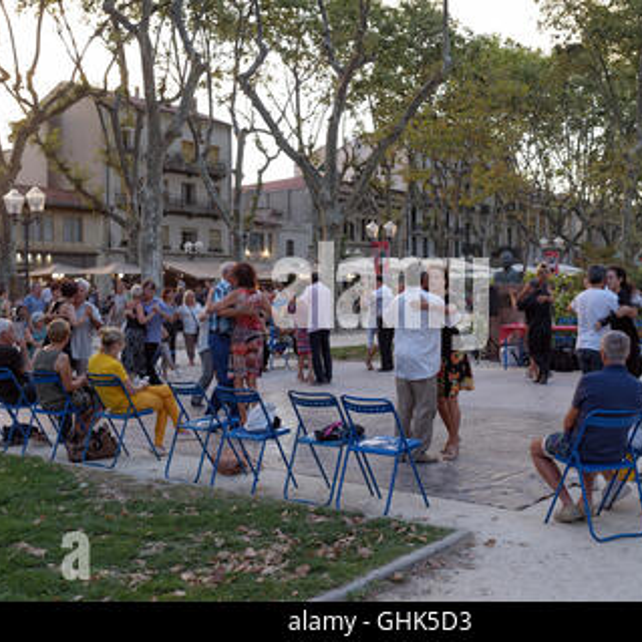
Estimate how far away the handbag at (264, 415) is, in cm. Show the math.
Opposite edges: (245, 424), (280, 424)
Real size: about 27.1 cm
Size in pixels = 280 - 245 = 35 px
Focal length: about 800 px
Depth = focal length * real size / size in pixels = 800 * 27.1 / 35 = 619.4 cm
